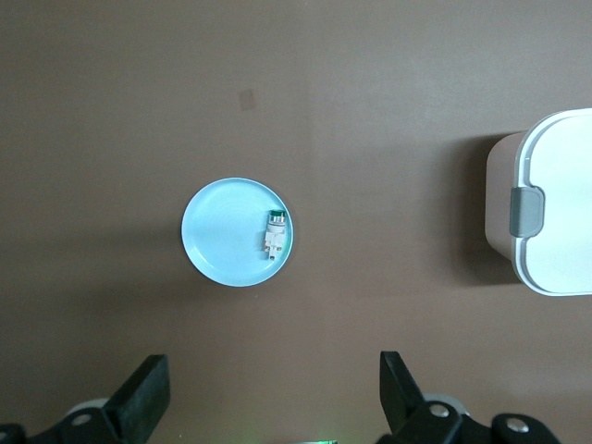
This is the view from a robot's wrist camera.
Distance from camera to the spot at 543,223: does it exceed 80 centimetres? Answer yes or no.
No
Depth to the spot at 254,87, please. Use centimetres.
56.5 centimetres
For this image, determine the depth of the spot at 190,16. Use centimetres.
54.5 centimetres
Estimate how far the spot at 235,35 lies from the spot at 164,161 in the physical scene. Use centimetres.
22.8 centimetres
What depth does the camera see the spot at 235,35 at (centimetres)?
55.0 centimetres
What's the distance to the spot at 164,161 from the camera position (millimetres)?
588 millimetres
